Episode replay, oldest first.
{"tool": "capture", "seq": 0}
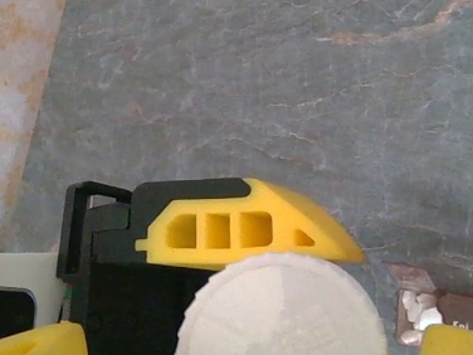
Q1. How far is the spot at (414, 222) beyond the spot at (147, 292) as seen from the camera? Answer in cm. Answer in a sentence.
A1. In this image, the spot at (414, 222) is behind the spot at (147, 292) by roughly 16.4cm.

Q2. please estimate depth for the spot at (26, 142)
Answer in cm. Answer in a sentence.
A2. Measured from the camera, the spot at (26, 142) is 69.6cm away.

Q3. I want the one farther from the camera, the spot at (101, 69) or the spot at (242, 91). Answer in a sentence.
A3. For the spot at (101, 69) versus the spot at (242, 91), the deeper object is the spot at (101, 69).

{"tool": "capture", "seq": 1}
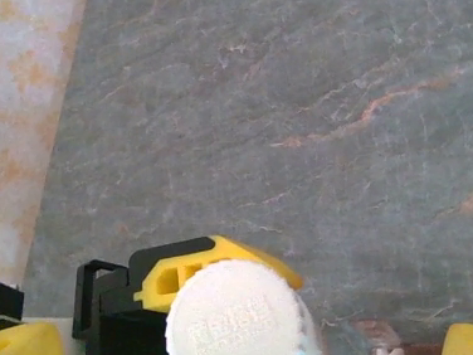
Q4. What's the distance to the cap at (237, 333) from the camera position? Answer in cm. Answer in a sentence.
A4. Judging by eye, the cap at (237, 333) is 14.3cm from the camera.

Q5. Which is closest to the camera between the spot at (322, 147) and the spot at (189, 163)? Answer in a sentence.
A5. Comparing the spot at (322, 147) with the spot at (189, 163), the nearer to the camera is the spot at (322, 147).

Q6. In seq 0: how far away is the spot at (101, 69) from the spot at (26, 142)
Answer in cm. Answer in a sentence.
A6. The spot at (26, 142) and the spot at (101, 69) are 21.4cm apart.

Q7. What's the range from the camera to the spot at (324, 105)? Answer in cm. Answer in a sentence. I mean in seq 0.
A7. Along the camera's viewing axis, the spot at (324, 105) is 38.7cm out.

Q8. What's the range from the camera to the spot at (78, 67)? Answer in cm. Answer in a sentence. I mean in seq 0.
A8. The estimated depth of the spot at (78, 67) from the camera is 57.9cm.

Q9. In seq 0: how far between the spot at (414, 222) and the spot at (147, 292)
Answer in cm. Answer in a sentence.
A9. The spot at (147, 292) lies at a distance from the spot at (414, 222) of about 22.7cm.

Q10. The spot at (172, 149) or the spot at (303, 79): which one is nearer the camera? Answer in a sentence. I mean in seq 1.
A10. For the spot at (172, 149) versus the spot at (303, 79), closer to the camera is the spot at (303, 79).

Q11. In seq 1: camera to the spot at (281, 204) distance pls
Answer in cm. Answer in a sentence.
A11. In camera coordinates, the spot at (281, 204) has a depth of 45.6cm.

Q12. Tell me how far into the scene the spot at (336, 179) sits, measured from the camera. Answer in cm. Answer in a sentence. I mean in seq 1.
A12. The range from the camera to the spot at (336, 179) is 42.8cm.

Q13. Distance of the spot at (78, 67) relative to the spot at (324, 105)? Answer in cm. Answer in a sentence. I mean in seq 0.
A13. In the real scene, the spot at (324, 105) and the spot at (78, 67) are separated by 32.7cm, point to point.

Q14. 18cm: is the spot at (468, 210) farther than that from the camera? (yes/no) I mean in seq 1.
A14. yes

